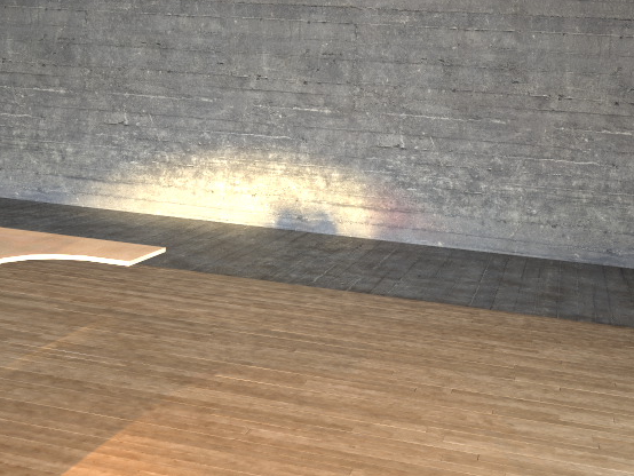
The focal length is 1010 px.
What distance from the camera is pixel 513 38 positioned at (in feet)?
31.7

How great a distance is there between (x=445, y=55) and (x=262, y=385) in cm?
565

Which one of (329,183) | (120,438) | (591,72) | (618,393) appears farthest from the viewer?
(329,183)

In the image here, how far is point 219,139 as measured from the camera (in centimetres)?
1051

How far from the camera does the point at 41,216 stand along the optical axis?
10069 millimetres

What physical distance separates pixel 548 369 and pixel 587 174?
14.4ft

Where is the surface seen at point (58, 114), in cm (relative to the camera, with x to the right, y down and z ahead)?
(-284, -135, 1091)

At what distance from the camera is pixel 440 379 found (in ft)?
17.6

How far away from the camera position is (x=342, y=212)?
33.8 ft

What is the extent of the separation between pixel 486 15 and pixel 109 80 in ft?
13.3

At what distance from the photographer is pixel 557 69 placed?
9.61 metres

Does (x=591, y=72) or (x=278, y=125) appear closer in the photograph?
(x=591, y=72)

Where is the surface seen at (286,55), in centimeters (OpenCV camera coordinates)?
(-31, -187, 1022)

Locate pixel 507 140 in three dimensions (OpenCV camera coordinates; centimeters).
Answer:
(183, -95, 982)

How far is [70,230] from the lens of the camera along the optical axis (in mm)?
9392

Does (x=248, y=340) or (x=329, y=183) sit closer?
(x=248, y=340)

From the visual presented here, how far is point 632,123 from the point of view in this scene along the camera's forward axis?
9.53 meters

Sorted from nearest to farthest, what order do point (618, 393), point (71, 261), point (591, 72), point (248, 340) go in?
1. point (618, 393)
2. point (248, 340)
3. point (71, 261)
4. point (591, 72)

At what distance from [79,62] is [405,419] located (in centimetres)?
730

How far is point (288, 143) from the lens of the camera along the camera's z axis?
33.9ft

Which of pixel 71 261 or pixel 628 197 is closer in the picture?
pixel 71 261

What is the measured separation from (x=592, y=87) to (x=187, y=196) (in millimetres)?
4228

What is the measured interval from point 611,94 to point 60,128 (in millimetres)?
5754
